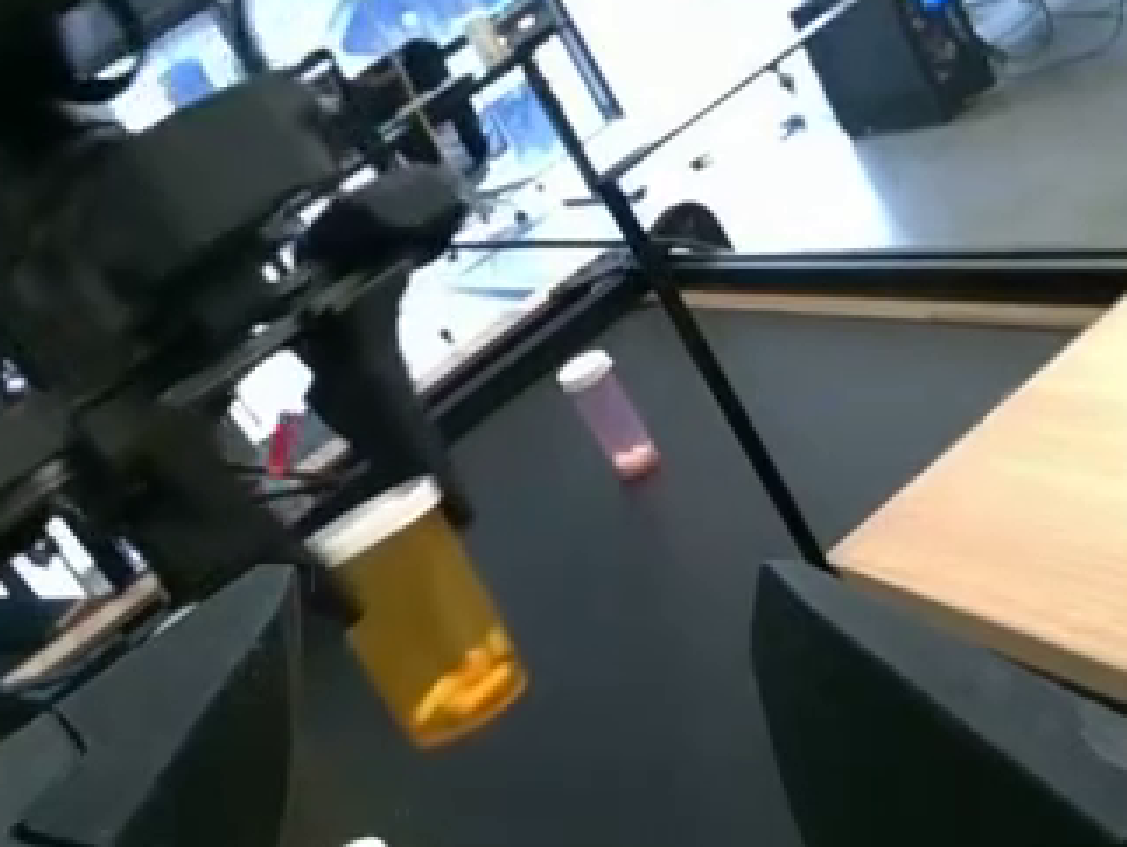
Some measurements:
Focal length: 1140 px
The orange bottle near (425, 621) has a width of 3.9 centimeters.
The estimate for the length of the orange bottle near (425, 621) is 6.8 centimeters.
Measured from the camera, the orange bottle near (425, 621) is 31.0 centimeters away.
